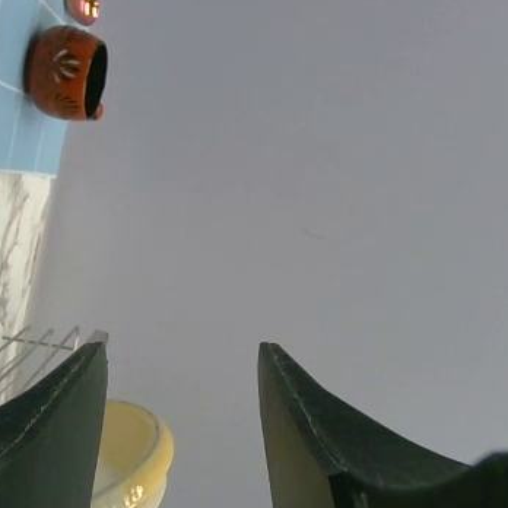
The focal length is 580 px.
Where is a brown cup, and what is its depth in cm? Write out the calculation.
Position in the image: (69, 62)
Edges: (59, 117), (71, 27)
Apparent size = √((71 − 59)² + (117 − 27)²) = 91 px
Actual size ≈ 7.8 cm
Depth = focal length × actual size ÷ apparent size = 580 × 7.8 ÷ 91 = 49.7 cm
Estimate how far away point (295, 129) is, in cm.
67.6
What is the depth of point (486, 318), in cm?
68.6
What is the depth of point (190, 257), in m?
0.71
